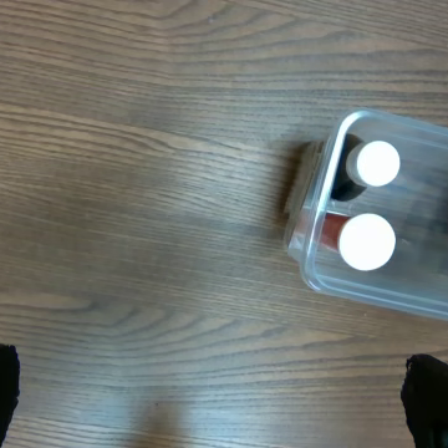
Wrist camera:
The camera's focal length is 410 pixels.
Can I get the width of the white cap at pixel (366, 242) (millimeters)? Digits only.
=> 34
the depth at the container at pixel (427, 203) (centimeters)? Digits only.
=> 39.0
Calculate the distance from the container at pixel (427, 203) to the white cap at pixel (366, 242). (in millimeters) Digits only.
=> 192
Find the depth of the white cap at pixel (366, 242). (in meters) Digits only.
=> 0.242
